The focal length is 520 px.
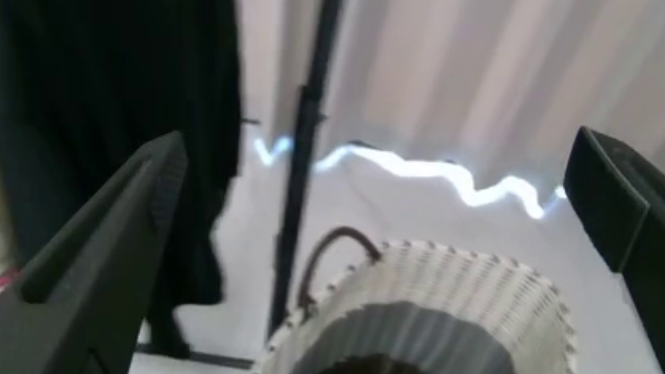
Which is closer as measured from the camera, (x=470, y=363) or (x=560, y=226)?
(x=470, y=363)

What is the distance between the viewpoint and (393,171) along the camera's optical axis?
4.662ft

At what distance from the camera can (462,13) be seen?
1.051m

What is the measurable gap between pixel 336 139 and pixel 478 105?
37.5cm

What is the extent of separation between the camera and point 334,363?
922 millimetres

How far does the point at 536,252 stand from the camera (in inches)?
52.70

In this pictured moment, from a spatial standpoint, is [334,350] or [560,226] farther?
[560,226]

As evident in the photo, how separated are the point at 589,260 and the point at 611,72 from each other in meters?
0.511

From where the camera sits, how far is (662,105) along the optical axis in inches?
46.90

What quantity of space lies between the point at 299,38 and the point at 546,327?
771 millimetres

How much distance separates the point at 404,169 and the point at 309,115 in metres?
0.961

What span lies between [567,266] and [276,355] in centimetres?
95.6

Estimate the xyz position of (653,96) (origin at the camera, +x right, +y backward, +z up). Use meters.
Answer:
(0.757, -1.175, 0.214)

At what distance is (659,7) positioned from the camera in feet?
3.289

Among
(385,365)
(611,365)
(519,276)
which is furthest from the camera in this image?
(611,365)

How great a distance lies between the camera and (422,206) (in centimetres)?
136.3

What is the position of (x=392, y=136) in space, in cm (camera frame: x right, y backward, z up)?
(15.6, -133.7, 13.6)

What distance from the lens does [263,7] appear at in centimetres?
106.4

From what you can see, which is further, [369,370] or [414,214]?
[414,214]

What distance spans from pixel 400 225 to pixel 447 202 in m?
0.170

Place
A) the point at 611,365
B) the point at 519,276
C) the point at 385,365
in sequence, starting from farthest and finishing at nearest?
the point at 611,365 > the point at 385,365 > the point at 519,276

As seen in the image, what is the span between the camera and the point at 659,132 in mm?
1261

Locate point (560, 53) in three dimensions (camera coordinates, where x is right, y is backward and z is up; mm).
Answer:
(509, -1112, 299)
